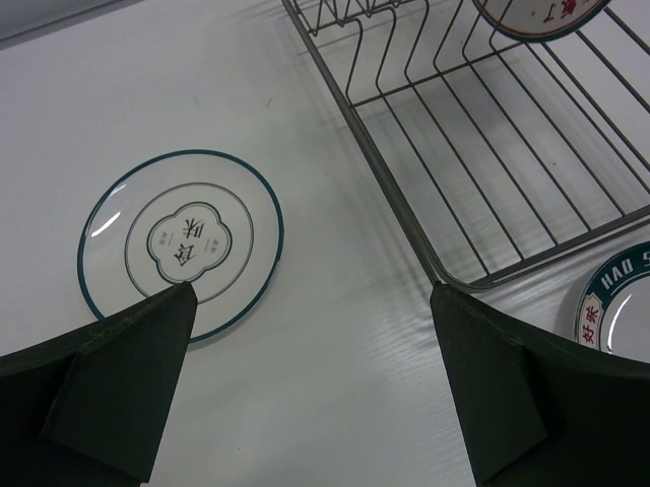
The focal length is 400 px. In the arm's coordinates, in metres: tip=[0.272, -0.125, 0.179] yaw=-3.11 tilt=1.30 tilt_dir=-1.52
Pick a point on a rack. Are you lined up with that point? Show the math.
Rack: at (504, 146)
Where the gripper would land if it went straight down: (336, 362)
Offset right in the picture: about 0.160 m
Offset up in the picture: about 0.188 m
Picture right, in the arm's axes = (cos(yaw), sin(yaw)) = (cos(-3.11), sin(-3.11)) = (-1.000, -0.032)
Picture up, in the arm's axes = (-sin(yaw), cos(yaw)) = (0.032, -1.000)
Move = offset right * picture right + offset up * picture up = 0.160 * (-1.000, -0.032) + 0.188 * (0.032, -1.000) = (-0.154, -0.193) m
Goal = tip + move = (0.272, -0.125) + (-0.154, -0.193) = (0.118, -0.318) m
Length of the move = sqrt((-0.154)^2 + (-0.193)^2) = 0.247 m
Lined up (within 0.02 m)? 0.247 >= 0.02, so no
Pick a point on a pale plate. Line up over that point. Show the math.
Pale plate: at (531, 20)
Where the gripper would land if it went straight down: (336, 362)
Offset right in the picture: about 0.175 m
Offset up in the picture: about 0.262 m
Picture right, in the arm's axes = (cos(yaw), sin(yaw)) = (cos(-3.11), sin(-3.11)) = (-1.000, -0.032)
Picture up, in the arm's axes = (-sin(yaw), cos(yaw)) = (0.032, -1.000)
Move = offset right * picture right + offset up * picture up = 0.175 * (-1.000, -0.032) + 0.262 * (0.032, -1.000) = (-0.167, -0.268) m
Goal = tip + move = (0.272, -0.125) + (-0.167, -0.268) = (0.105, -0.393) m
Length of the move = sqrt((-0.167)^2 + (-0.268)^2) = 0.316 m
Already lined up (within 0.02 m)? 0.316 >= 0.02, so no
